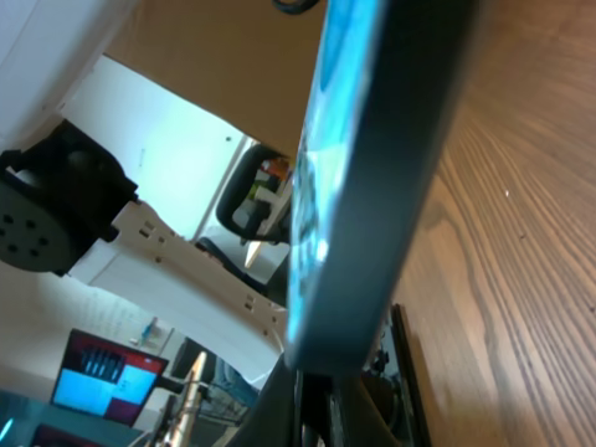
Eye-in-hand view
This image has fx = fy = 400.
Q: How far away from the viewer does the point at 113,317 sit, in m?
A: Looking through the camera, the point at 113,317 is about 3.180 meters away.
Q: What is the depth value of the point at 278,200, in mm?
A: The z-distance from the camera to the point at 278,200 is 2276 millimeters.
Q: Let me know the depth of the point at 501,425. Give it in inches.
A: The z-distance from the camera to the point at 501,425 is 12.6 inches.
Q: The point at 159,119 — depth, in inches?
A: The distance from the camera to the point at 159,119 is 97.0 inches.
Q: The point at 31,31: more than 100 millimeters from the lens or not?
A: yes
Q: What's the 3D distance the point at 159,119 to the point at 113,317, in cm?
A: The segment joining the point at 159,119 and the point at 113,317 has a length of 164.3 centimeters.
